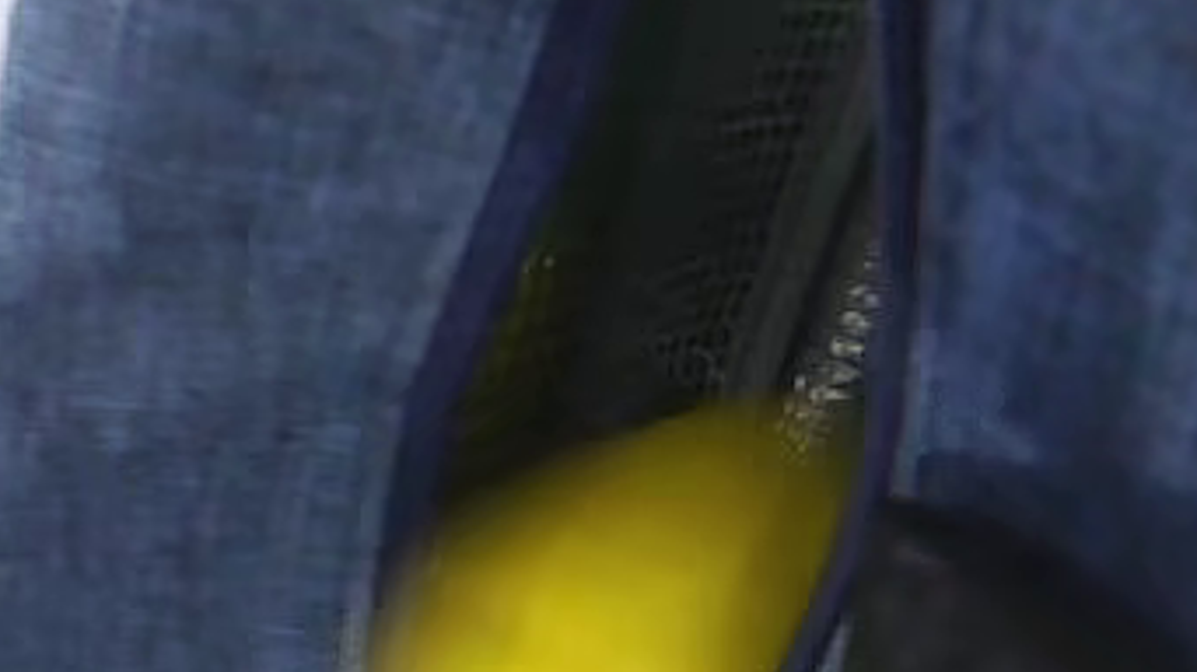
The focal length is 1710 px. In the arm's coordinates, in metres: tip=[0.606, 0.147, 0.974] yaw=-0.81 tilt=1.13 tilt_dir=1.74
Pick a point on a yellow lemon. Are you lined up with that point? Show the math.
Yellow lemon: at (589, 663)
Where the gripper would land if lowered vertically: (538, 612)
Error right in the image ≈ 0.004 m
Error up in the image ≈ -0.003 m
Image right, in the arm's axes = (cos(yaw), sin(yaw)) = (cos(-0.81), sin(-0.81)) = (0.689, -0.724)
Image up, in the arm's axes = (-sin(yaw), cos(yaw)) = (0.724, 0.689)
Move = error right × image right + error up × image up = 0.004 × (0.689, -0.724) + (-0.003) × (0.724, 0.689) = (0.001, -0.005) m
New position = tip + move = (0.606, 0.147) + (0.001, -0.005) = (0.607, 0.142) m
Distance to move = √(0.001² + (-0.005)²) = 0.005 m
Lined up (within 0.02 m)? 0.005 < 0.02, so yes
